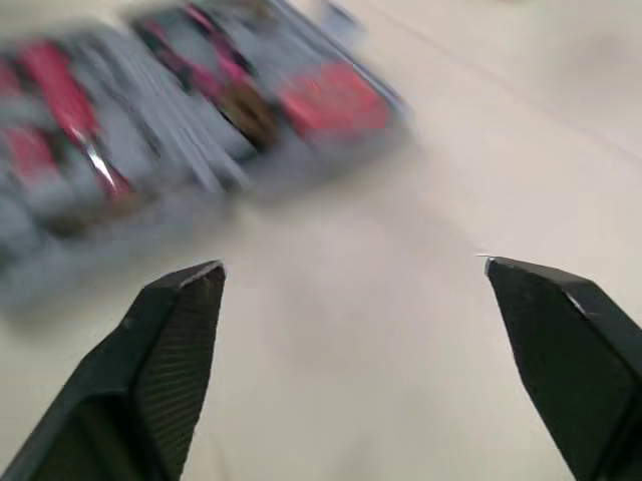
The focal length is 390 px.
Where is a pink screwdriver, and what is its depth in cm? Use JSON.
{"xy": [45, 62], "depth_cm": 25.0}
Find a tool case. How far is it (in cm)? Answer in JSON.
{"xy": [177, 139], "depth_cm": 21.1}
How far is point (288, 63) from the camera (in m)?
0.254
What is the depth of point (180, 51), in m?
0.264
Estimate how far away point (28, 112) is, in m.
0.226
